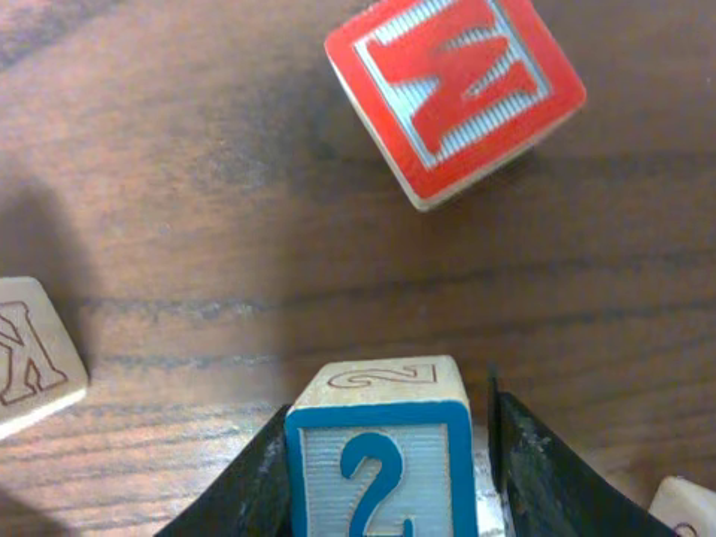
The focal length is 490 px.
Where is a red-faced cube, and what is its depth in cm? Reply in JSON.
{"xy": [458, 76], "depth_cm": 7.5}
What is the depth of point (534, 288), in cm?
10.6
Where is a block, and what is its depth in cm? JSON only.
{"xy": [379, 434], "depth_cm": 7.5}
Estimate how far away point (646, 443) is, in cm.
10.5
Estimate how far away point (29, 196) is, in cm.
11.1
